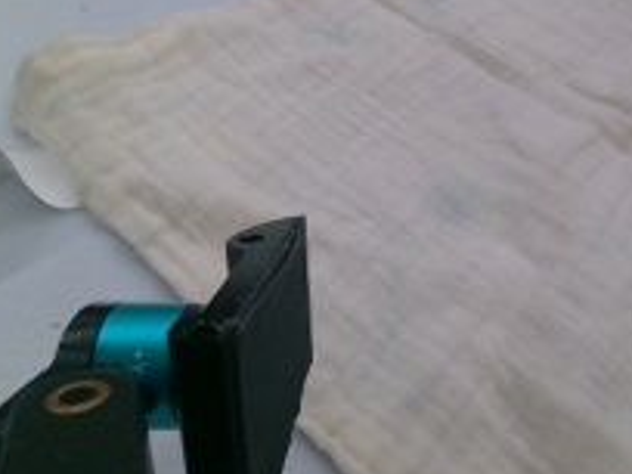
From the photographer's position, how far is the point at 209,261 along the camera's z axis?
195 millimetres

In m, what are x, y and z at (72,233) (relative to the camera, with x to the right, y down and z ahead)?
(-0.068, -0.001, 0.203)

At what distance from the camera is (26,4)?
269 mm

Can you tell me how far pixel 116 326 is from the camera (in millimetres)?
84

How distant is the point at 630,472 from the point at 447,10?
0.609ft

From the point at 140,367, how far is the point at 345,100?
0.168 m

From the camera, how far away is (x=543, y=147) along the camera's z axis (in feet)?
0.712

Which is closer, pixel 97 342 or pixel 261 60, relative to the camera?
pixel 97 342

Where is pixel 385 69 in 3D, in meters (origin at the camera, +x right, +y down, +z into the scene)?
(0.026, -0.061, 0.243)

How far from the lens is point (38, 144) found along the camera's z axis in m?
0.225

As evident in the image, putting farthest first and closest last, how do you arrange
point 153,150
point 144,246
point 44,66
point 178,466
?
point 44,66
point 153,150
point 144,246
point 178,466

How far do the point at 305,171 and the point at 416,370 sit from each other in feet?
0.246

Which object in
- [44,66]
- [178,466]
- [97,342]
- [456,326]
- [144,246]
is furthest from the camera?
[44,66]

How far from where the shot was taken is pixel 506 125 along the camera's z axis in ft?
0.734

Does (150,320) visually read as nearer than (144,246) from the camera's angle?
Yes

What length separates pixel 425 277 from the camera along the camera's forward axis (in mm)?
189

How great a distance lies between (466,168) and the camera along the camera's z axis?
21.3cm

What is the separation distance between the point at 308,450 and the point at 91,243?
3.44 inches

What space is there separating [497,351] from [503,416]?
18 millimetres

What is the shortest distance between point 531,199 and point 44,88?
0.541 ft

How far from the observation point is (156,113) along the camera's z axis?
0.232m

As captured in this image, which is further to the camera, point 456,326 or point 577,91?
point 577,91

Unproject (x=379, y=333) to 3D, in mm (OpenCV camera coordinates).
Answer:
(17, 26, 179)
